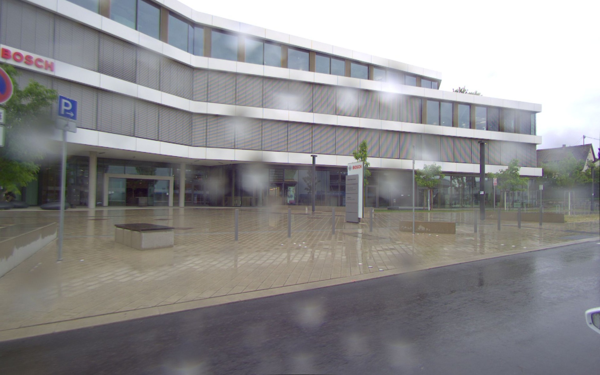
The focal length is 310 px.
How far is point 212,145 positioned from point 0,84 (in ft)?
84.3

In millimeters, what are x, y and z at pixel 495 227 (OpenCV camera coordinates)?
(8391, 1556, 13351)

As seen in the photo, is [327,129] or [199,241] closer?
[199,241]

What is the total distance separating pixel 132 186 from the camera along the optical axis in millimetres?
47579

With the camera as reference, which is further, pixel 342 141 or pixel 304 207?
pixel 342 141

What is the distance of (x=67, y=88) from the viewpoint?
246 inches

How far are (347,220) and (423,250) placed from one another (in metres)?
7.91

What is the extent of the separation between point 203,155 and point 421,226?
22.8 metres

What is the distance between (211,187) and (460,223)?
27461mm

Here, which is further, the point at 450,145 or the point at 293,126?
the point at 450,145

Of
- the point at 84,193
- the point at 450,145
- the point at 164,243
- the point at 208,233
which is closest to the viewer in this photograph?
the point at 164,243

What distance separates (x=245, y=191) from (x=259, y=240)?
78.7ft

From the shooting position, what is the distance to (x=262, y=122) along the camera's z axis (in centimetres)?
3150

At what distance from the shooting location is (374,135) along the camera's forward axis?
35234 mm

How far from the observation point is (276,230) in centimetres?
1118

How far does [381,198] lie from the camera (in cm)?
7608

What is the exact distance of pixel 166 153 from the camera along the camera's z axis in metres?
27.5

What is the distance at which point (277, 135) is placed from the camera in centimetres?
3190

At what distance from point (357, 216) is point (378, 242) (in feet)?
21.1

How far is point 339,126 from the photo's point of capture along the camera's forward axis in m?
34.1

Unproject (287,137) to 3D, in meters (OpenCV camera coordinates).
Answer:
(-1.54, -5.19, 32.19)

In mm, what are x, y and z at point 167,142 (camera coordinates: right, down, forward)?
(-11927, -3994, 27181)

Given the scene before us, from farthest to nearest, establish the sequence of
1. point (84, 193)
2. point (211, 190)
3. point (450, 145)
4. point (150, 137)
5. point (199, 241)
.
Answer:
point (450, 145), point (211, 190), point (84, 193), point (150, 137), point (199, 241)
